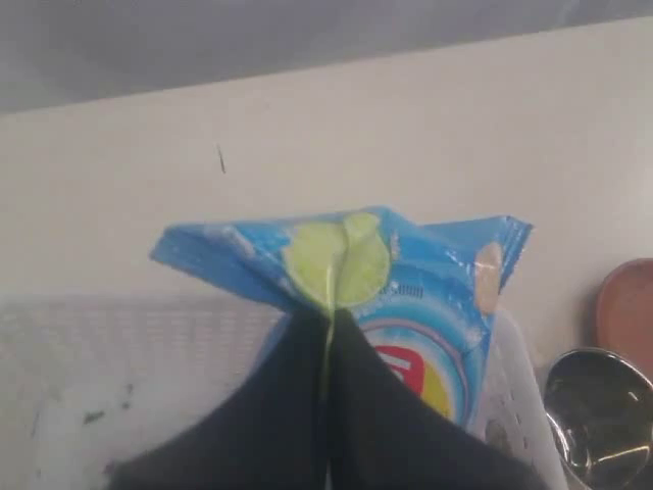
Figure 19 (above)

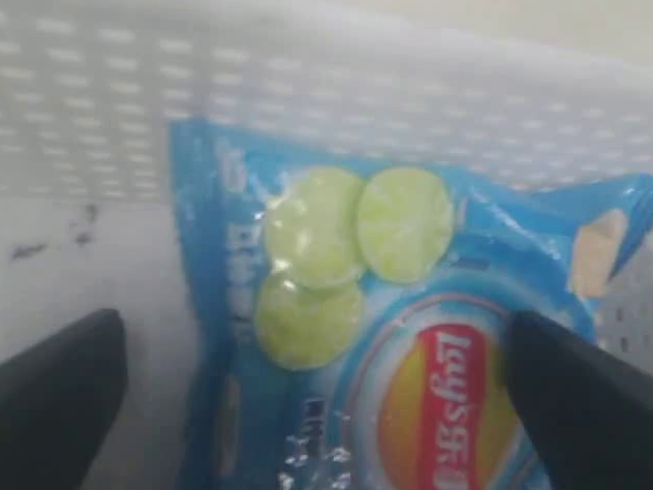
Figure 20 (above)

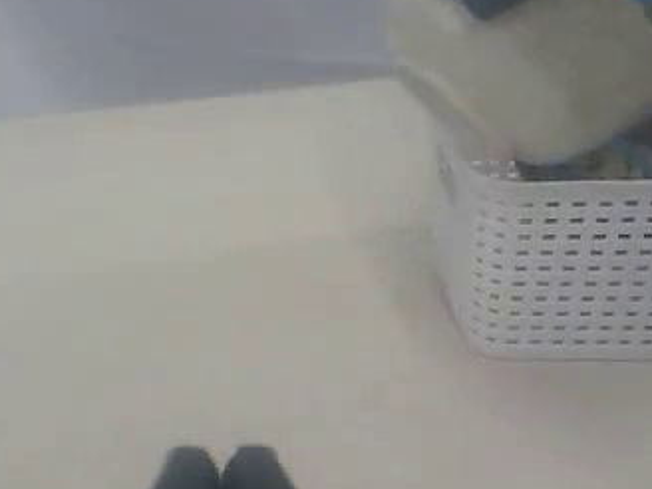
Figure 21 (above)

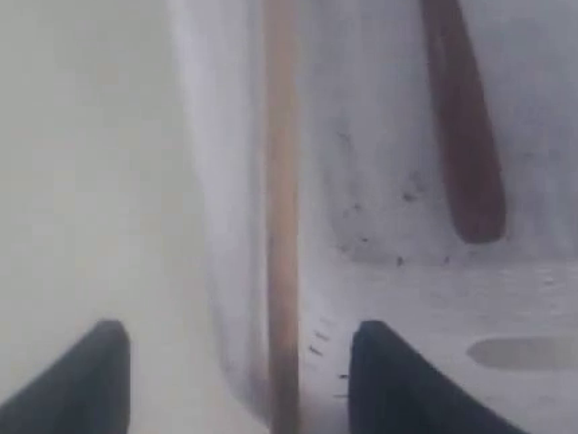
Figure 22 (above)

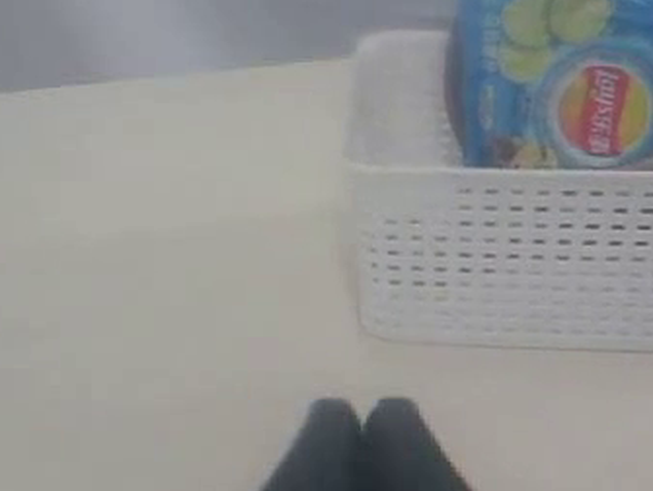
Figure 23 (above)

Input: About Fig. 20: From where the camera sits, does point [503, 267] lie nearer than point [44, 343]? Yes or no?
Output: No.
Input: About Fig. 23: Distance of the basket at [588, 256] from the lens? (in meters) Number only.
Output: 0.379
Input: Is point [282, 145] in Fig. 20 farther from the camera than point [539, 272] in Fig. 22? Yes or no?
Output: No.
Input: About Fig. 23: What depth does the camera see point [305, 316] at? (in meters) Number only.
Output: 0.445
